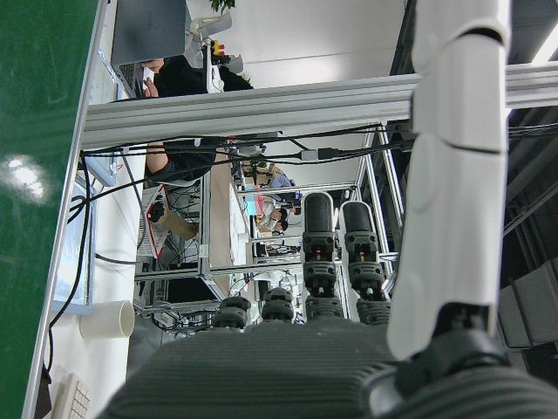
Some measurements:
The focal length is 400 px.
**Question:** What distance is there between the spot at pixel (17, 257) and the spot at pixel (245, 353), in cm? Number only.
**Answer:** 27.8

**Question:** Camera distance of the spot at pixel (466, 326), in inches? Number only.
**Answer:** 3.7

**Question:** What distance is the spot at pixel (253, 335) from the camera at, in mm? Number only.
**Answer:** 118

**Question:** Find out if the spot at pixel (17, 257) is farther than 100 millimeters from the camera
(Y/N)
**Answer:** Y.

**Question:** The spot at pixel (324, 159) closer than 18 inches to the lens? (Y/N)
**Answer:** N.

